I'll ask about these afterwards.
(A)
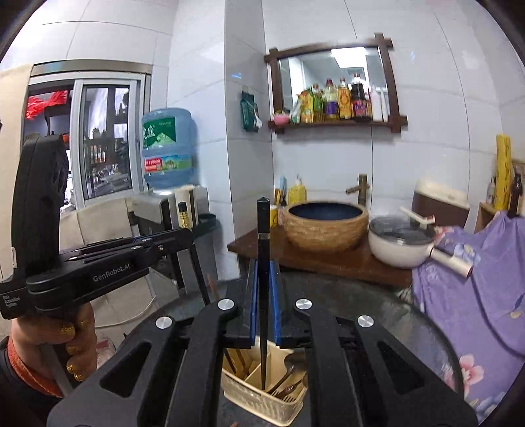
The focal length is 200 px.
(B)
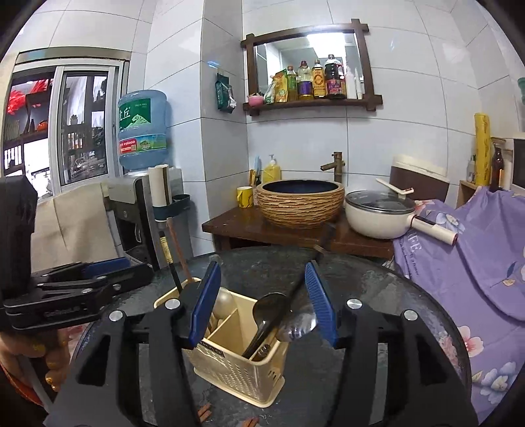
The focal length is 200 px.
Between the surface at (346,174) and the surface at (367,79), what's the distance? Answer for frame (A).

56.3 cm.

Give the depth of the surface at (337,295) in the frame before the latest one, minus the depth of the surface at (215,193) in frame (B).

-44.4 cm.

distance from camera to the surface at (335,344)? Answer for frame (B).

6.1 cm.

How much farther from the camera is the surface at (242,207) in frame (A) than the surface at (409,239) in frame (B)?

46.3 cm.

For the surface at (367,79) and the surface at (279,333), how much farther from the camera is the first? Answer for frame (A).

74.2 cm.

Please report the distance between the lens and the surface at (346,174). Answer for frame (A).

101.3 cm.

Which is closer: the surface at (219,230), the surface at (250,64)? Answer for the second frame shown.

The surface at (219,230).

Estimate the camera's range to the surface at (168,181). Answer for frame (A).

88.1 cm.

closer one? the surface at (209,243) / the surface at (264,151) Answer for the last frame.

The surface at (209,243).

